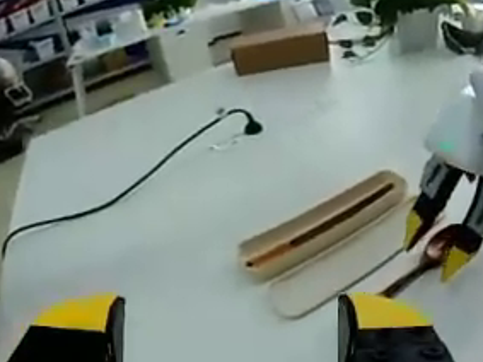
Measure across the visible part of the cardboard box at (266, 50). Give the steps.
Physical size ≈ 28.8 cm
Edges: (233, 56), (326, 41)
Size in the image = √((326 - 233)² + (56 - 41)²) = 94 px
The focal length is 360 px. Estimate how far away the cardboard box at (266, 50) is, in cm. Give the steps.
Distance = focal length × physical size / size in the image = 360 × 28.8 / 94 = 110.3 cm
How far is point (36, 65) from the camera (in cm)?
500.9
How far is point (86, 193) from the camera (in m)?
0.658
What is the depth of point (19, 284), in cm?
43.9
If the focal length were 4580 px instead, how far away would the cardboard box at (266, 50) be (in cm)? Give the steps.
Distance = focal length × physical size / size in the image = 4580 × 28.8 / 94 = 1403.2 cm
